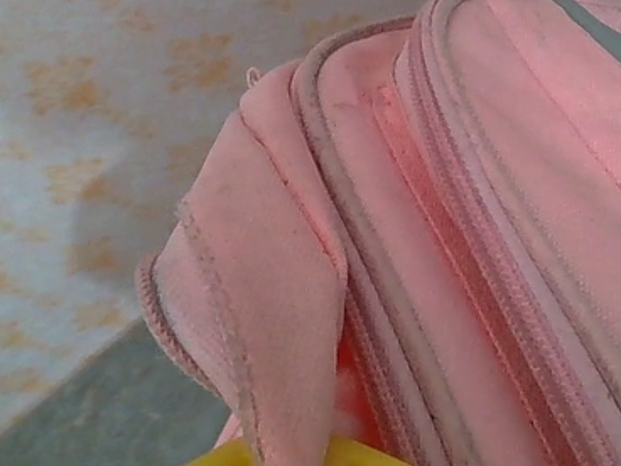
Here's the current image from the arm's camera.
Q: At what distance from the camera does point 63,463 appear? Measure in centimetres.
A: 67.4
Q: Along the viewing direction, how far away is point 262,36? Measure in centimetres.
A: 46.0
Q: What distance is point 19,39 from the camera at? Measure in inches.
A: 16.2
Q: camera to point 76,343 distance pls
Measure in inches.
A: 26.9
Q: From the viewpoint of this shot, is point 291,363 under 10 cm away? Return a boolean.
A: true
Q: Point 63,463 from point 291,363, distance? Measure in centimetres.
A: 67.6
